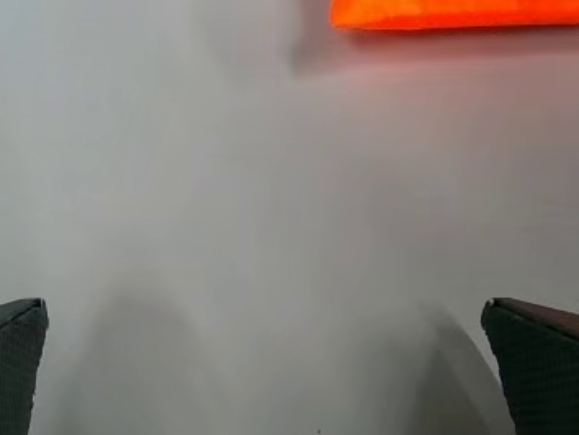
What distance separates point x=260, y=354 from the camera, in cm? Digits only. 10.9
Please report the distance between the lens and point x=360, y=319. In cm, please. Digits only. 11.0
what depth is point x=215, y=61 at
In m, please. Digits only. 0.149
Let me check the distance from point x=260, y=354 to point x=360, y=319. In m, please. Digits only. 0.018
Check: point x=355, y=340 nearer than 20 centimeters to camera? yes
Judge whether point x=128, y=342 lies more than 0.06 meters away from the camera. yes
